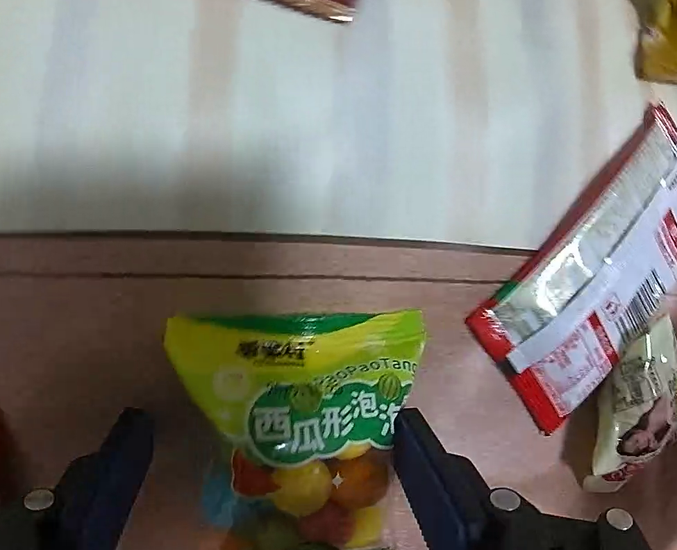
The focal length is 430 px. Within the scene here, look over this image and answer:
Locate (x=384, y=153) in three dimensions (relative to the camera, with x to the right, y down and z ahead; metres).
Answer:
(0.012, -0.029, 0.101)

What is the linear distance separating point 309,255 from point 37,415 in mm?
85

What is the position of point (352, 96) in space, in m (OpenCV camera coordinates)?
(0.005, -0.043, 0.098)

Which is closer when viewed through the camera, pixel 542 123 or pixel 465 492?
pixel 465 492

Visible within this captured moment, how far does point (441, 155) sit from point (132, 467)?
0.348 ft

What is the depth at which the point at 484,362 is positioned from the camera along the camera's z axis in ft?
0.395

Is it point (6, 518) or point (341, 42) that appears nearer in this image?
point (6, 518)

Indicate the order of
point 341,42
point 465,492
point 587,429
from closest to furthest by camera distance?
point 465,492 < point 341,42 < point 587,429

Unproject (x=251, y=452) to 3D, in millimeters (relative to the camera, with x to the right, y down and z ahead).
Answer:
(-19, 40, 90)

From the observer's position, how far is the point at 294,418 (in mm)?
91

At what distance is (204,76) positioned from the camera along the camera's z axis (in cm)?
9.0

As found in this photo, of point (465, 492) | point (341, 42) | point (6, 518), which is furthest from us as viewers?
point (341, 42)

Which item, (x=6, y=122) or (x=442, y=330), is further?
(x=442, y=330)

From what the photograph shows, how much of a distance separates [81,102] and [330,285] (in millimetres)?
77

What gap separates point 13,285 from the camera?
8.6 centimetres

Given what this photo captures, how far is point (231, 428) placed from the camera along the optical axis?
3.51 inches

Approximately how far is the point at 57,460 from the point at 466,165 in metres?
0.136

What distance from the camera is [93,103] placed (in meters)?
0.084

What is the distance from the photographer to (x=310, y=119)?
0.096 metres

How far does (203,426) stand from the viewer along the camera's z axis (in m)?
0.102

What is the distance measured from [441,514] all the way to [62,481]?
78mm

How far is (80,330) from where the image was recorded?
92 millimetres

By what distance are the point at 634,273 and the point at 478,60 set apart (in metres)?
0.087
